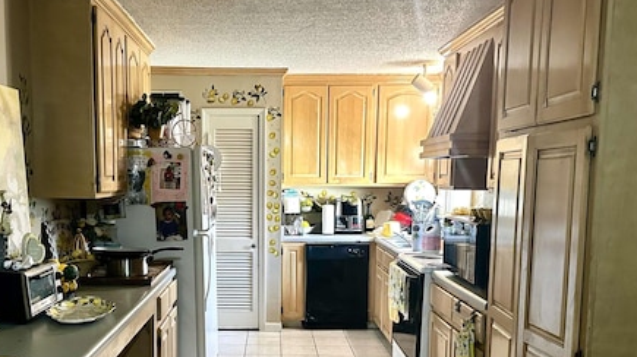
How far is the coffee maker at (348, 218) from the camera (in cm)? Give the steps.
Edges: (349, 200), (349, 233)
Physical span ≈ 32.8 cm
Span in the image = 233 − 200 = 33 px
Focal length ≈ 620 px
Depth = focal length × physical span ÷ span in the image = 620 × 32.8 ÷ 33 = 616.2 cm
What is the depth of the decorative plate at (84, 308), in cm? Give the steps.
Edges: (48, 310), (113, 310)
Physical span ≈ 27.0 cm
Span in the image = 113 − 48 = 65 px
Depth = focal length × physical span ÷ span in the image = 620 × 27.0 ÷ 65 = 257.5 cm
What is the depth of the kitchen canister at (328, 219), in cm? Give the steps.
Edges: (328, 203), (328, 235)
Physical span ≈ 31.3 cm
Span in the image = 235 − 203 = 32 px
Depth = focal length × physical span ÷ span in the image = 620 × 31.3 ÷ 32 = 606.4 cm
